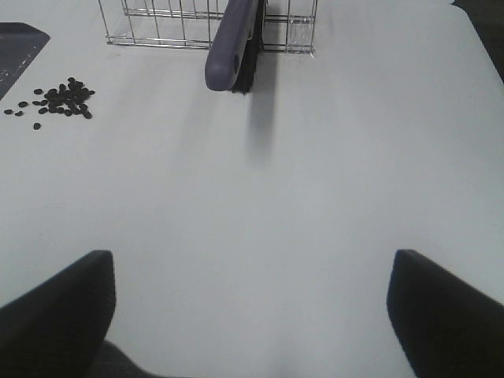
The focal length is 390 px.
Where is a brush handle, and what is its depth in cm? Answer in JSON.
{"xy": [224, 57], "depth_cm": 34.1}
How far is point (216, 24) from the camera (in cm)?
61.1
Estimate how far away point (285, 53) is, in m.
0.566
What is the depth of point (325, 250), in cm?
37.3
